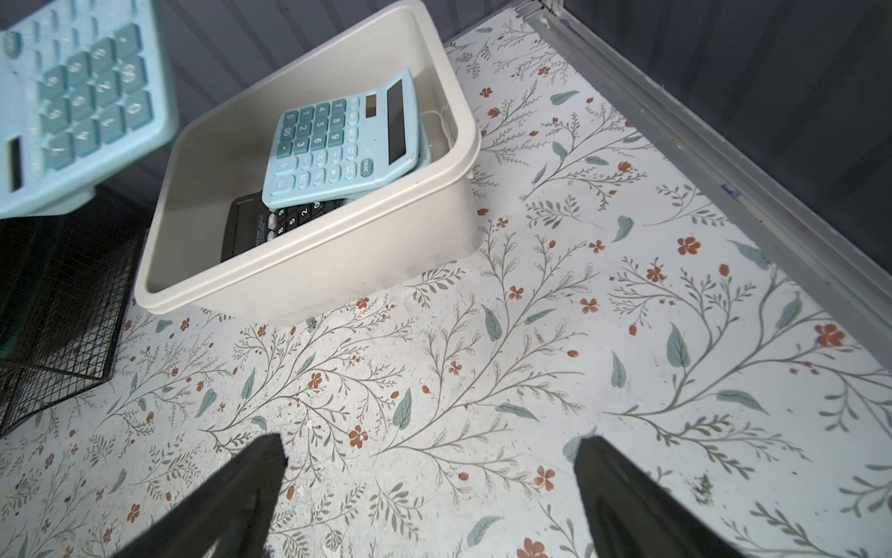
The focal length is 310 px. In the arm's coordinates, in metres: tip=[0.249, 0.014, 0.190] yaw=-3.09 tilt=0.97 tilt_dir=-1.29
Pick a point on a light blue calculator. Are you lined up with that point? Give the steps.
Light blue calculator: at (345, 144)
Where the gripper would land, going straight down: (507, 448)
Gap right in the picture ≈ -0.110 m
Gap up in the picture ≈ 0.230 m
Picture right, in the arm's axes = (cos(yaw), sin(yaw)) = (cos(-3.09), sin(-3.09)) = (-0.999, -0.052)
Picture up, in the arm's axes = (-sin(yaw), cos(yaw)) = (0.052, -0.999)
Move = gap right · picture right + gap up · picture up = -0.110 · (-0.999, -0.052) + 0.230 · (0.052, -0.999) = (0.122, -0.224) m
Target = tip + move = (0.249, 0.014) + (0.122, -0.224) = (0.371, -0.210) m
Length of the move = √(0.122² + (-0.224)²) = 0.255 m
Lined up (within 0.02 m)? 0.255 ≥ 0.02, so no
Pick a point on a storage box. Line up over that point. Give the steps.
Storage box: at (407, 227)
Where the gripper would land, going straight down: (507, 448)
Gap right in the picture ≈ -0.051 m
Gap up in the picture ≈ 0.142 m
Picture right, in the arm's axes = (cos(yaw), sin(yaw)) = (cos(-3.09), sin(-3.09)) = (-0.999, -0.052)
Picture up, in the arm's axes = (-sin(yaw), cos(yaw)) = (0.052, -0.999)
Move = gap right · picture right + gap up · picture up = -0.051 · (-0.999, -0.052) + 0.142 · (0.052, -0.999) = (0.058, -0.139) m
Target = tip + move = (0.249, 0.014) + (0.058, -0.139) = (0.307, -0.125) m
Length of the move = √(0.058² + (-0.139)²) = 0.151 m
Lined up to begin with (within 0.02 m)? 0.151 ≥ 0.02, so no
